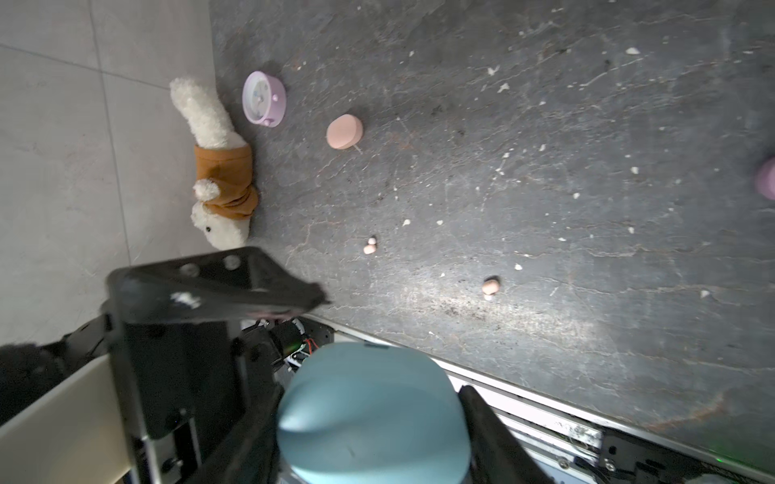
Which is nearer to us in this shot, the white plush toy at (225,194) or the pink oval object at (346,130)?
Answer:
The pink oval object.
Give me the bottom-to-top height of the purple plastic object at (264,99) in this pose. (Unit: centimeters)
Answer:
3.5 cm.
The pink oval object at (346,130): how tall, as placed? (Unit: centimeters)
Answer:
2.5 cm.
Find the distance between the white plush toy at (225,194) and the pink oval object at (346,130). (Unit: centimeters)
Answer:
26.5 cm.
